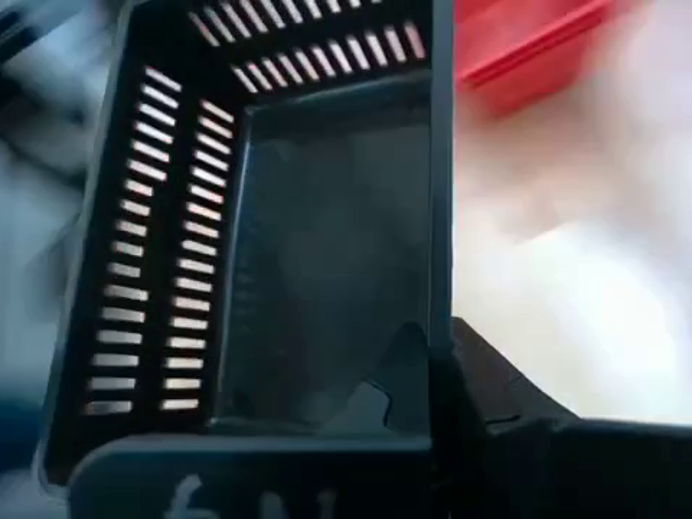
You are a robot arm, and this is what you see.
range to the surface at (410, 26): 162 millimetres.
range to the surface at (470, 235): 297 millimetres.
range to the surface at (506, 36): 329 millimetres.
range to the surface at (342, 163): 182 millimetres.
